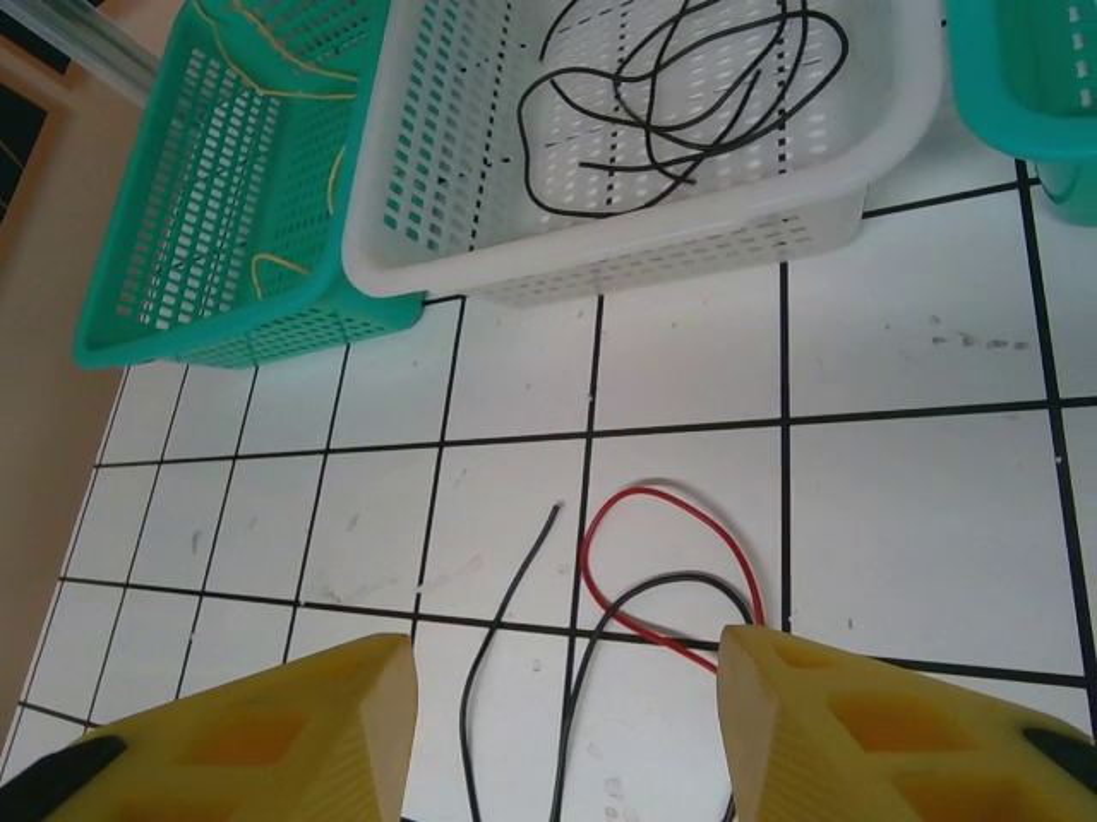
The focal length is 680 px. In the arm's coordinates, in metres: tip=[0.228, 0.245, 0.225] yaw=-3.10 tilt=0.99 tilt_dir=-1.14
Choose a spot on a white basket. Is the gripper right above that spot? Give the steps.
White basket: pixel (443, 221)
Spot straight below the gripper: (843, 698)
Error right in the picture ≈ -0.155 m
Error up in the picture ≈ 0.251 m
Picture right, in the arm's axes = (cos(yaw), sin(yaw)) = (cos(-3.10), sin(-3.10)) = (-0.999, -0.042)
Picture up, in the arm's axes = (-sin(yaw), cos(yaw)) = (0.042, -0.999)
Move = error right × picture right + error up × picture up = -0.155 × (-0.999, -0.042) + 0.251 × (0.042, -0.999) = (0.165, -0.244) m
Goal = tip + move = (0.228, 0.245) + (0.165, -0.244) = (0.393, 0.001) m
Distance to move = √(0.165² + (-0.244)²) = 0.295 m
Lined up (within 0.02 m)? 0.295 ≥ 0.02, so no
